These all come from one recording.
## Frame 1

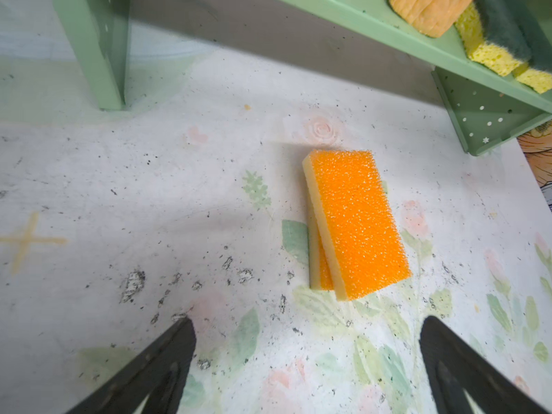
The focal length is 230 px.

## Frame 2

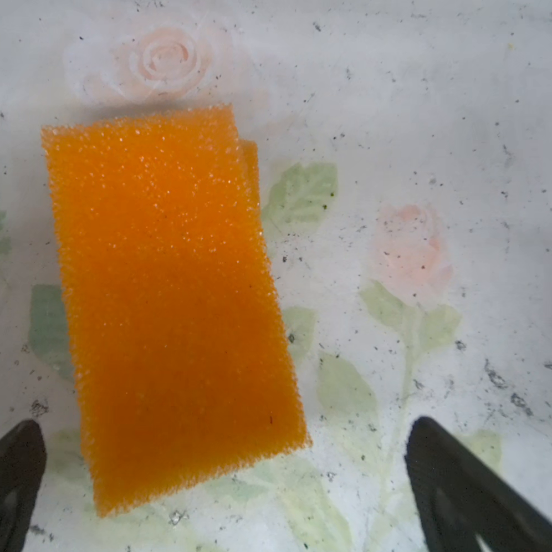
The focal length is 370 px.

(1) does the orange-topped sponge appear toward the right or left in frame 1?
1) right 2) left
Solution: 1)
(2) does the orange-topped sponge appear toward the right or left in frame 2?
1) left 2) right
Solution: 1)
